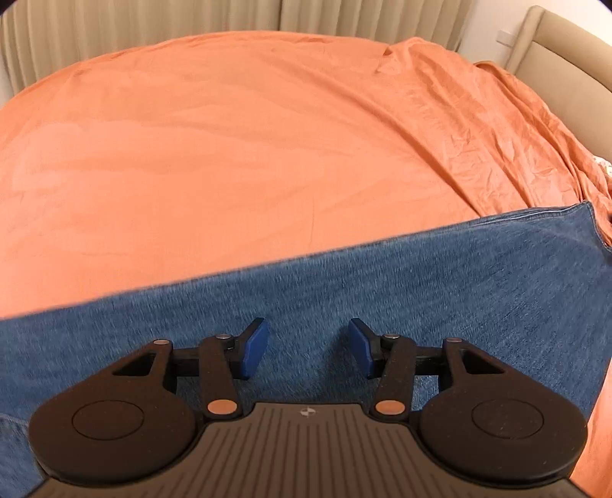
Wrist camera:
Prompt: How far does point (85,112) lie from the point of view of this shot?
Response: 27.3 cm.

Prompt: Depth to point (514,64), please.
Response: 85.6 cm.

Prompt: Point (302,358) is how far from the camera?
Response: 14.2 cm.

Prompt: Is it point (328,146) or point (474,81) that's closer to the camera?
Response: Point (328,146).

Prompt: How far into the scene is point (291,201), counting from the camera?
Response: 22.1 cm.

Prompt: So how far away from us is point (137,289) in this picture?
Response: 14.5 cm.

